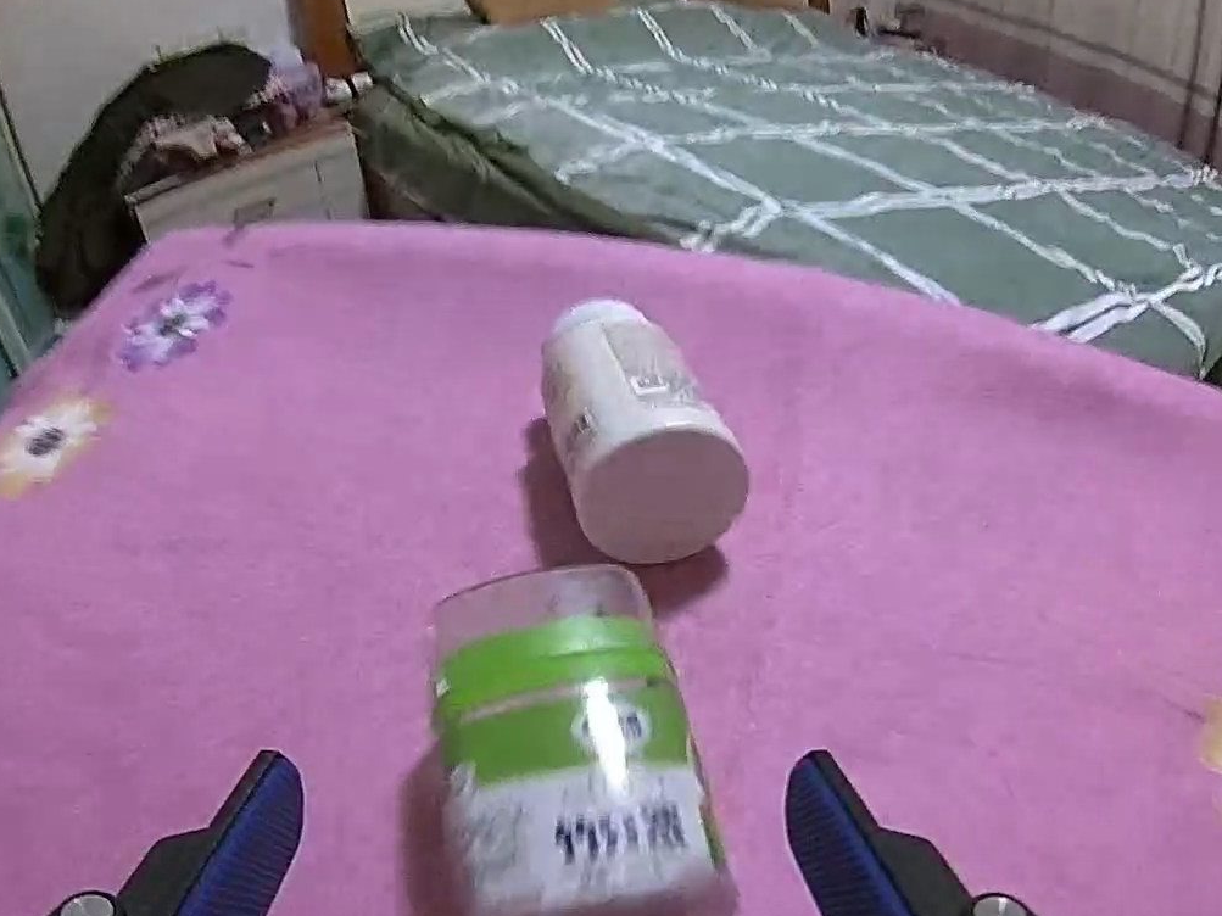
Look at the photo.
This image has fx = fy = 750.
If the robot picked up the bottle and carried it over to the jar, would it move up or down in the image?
down

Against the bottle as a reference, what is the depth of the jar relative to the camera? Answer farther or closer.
closer

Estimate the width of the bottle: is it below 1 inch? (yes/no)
no

